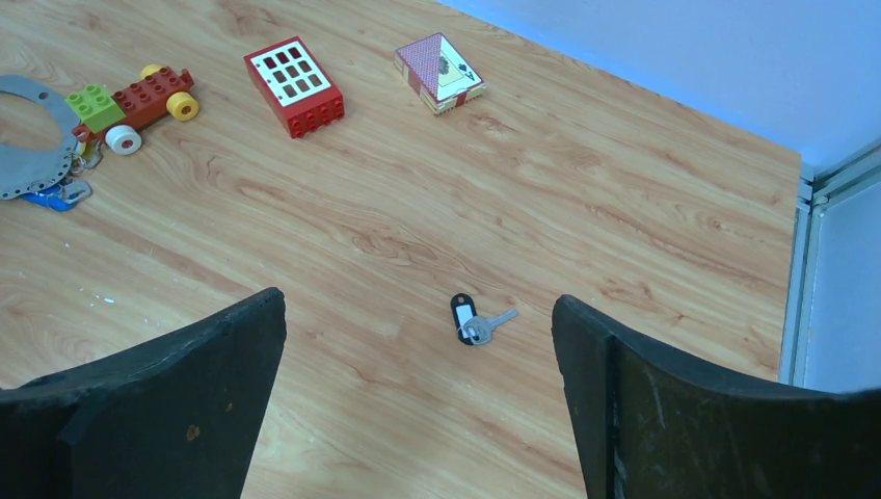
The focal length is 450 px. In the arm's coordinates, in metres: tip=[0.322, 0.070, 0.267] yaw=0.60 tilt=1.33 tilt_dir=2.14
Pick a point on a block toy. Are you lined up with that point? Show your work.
Block toy: pixel (298, 88)
Spot straight below the gripper: (393, 396)
Offset right in the image ≈ -0.110 m
Offset up in the image ≈ 0.292 m
Image right, in the arm's axes = (cos(yaw), sin(yaw)) = (cos(0.60), sin(0.60)) = (0.825, 0.565)
Image up, in the arm's axes = (-sin(yaw), cos(yaw)) = (-0.565, 0.825)
Move = offset right · image right + offset up · image up = -0.110 · (0.825, 0.565) + 0.292 · (-0.565, 0.825) = (-0.256, 0.179) m
Target = tip + move = (0.322, 0.070) + (-0.256, 0.179) = (0.066, 0.249) m
Length of the move = √((-0.256)² + 0.179²) = 0.312 m
Lined up (within 0.02 m)? 0.312 ≥ 0.02, so no
